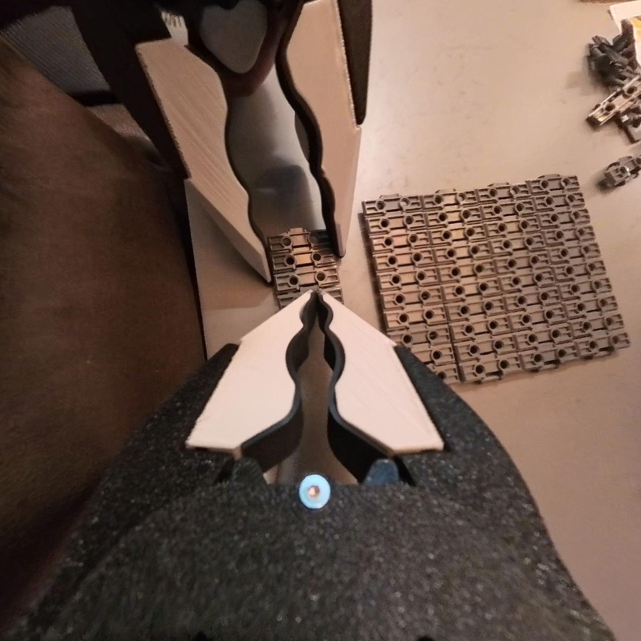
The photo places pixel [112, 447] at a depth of 12 cm.
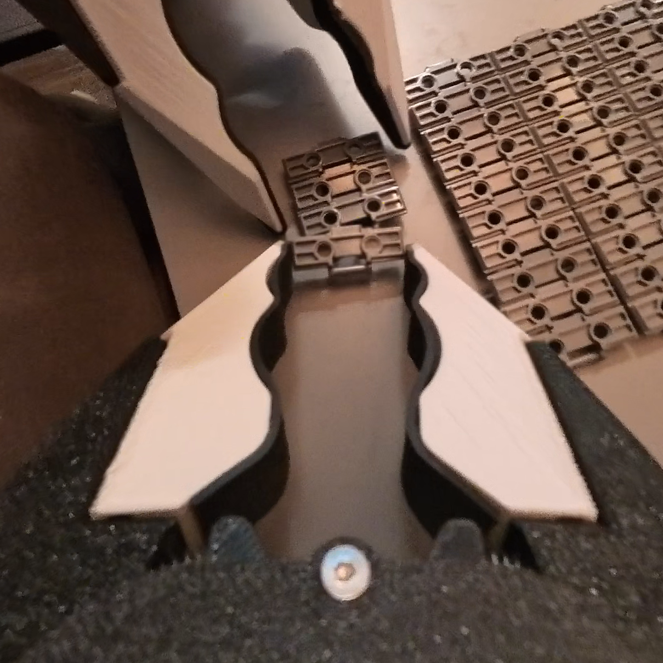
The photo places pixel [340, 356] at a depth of 15 cm.
